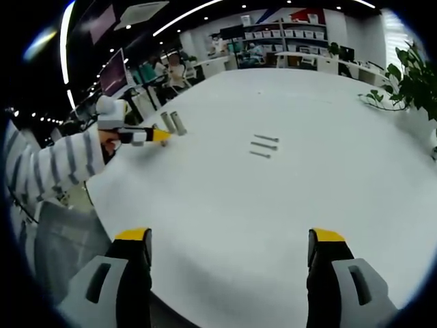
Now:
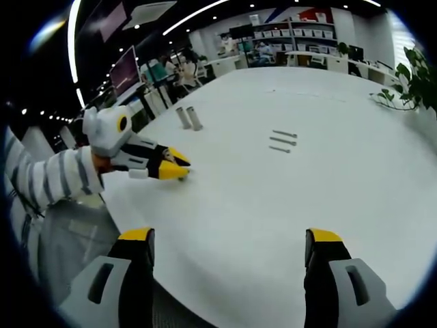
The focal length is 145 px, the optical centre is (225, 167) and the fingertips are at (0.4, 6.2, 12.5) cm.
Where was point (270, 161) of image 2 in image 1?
[252, 167]
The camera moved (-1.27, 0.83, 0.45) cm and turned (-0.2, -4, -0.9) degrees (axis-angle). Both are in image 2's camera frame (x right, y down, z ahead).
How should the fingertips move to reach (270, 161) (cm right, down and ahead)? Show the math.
Same point in image 1: (252, 167)
Lens distortion: small
With the camera's turn undone = (252, 167) rotated by (0.2, 4, 0.9) degrees = (263, 167)
Shift in x = 263 − 270 = -7 px, too small to triangulate
Depth by eye ≈ 22.5 cm
Right of the camera ≈ 7.3 cm
Down from the camera ≈ -0.8 cm
From the fingertips = (right, down, depth) − fingertips = (7.3, -0.8, 22.5) − (0.4, 6.2, 12.5) = (6.9, -7.0, 10.0) cm
Between the fingers? no
